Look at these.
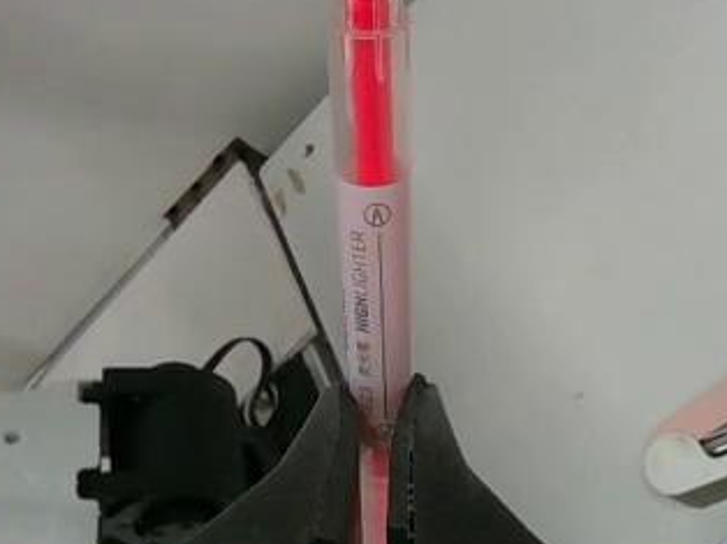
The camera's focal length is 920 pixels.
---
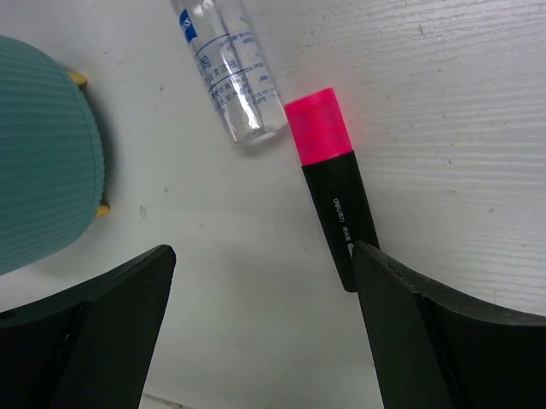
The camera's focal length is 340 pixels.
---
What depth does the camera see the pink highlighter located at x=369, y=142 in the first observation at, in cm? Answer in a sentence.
It's about 11.1 cm away.
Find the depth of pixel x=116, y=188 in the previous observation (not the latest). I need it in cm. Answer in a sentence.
It's roughly 71.3 cm from the lens.
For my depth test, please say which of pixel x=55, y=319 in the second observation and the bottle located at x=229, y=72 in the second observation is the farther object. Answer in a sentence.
It's the bottle located at x=229, y=72 in the second observation.
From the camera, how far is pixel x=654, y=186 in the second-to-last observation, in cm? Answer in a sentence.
I'd say 44.5 cm.
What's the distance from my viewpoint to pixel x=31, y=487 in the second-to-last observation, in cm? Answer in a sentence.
It's about 39.2 cm away.
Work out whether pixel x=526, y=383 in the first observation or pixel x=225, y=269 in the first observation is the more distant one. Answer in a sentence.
Pixel x=225, y=269 in the first observation is further.
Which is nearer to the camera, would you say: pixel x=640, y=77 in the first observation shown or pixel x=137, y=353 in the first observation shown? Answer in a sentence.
That's pixel x=640, y=77 in the first observation shown.
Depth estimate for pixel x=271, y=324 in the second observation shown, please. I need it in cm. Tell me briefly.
21.6 cm or so.
